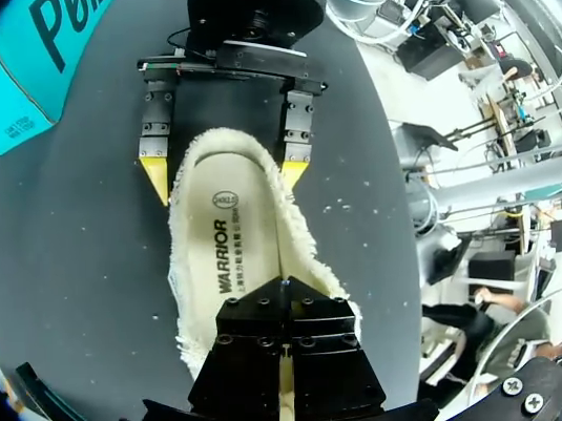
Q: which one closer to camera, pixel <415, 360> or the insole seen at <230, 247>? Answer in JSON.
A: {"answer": "insole seen at <230, 247>"}
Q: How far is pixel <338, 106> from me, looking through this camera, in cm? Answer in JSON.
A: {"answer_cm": 23.2}
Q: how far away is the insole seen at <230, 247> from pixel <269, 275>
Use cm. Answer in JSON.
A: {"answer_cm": 3.1}
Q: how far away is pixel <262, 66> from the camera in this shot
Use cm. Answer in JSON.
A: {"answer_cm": 12.0}
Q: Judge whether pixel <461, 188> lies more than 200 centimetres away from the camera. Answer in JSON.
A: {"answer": false}
